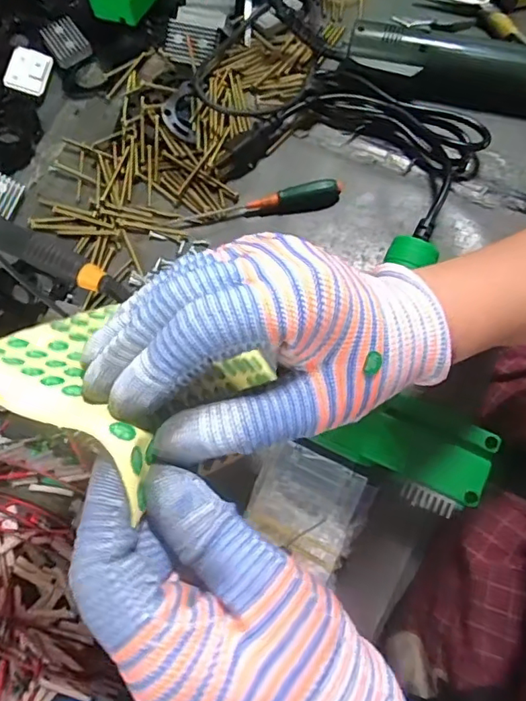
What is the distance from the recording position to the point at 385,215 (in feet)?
1.398

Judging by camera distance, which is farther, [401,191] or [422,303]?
[401,191]

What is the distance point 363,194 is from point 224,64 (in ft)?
0.572

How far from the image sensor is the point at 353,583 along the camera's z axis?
13.83 inches

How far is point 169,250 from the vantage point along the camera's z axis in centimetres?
42.3

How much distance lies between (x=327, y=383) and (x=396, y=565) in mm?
213

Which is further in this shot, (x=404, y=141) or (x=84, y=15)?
(x=84, y=15)

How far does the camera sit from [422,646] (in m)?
0.455

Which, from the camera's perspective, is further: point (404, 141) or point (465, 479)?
point (404, 141)

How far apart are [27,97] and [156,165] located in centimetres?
14.6

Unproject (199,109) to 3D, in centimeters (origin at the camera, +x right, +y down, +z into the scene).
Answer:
(-5.5, -20.7, 44.0)

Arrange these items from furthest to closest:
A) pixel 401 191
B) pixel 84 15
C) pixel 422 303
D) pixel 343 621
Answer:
pixel 84 15 > pixel 401 191 > pixel 422 303 > pixel 343 621

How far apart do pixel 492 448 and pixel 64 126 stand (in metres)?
0.436

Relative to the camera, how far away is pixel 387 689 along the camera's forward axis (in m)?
0.193

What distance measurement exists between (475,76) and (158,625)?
0.454 meters

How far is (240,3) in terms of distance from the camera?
1.566ft

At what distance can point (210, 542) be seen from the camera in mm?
183

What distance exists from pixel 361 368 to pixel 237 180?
11.20 inches

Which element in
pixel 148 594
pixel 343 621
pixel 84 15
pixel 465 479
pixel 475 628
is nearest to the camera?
pixel 148 594

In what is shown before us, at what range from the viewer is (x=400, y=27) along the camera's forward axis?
17.05 inches

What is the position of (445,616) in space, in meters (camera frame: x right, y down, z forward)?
(0.138, 0.200, 0.427)

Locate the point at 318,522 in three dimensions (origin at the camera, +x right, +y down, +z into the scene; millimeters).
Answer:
(33, 104, 337)

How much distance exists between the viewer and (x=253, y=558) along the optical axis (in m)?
0.183
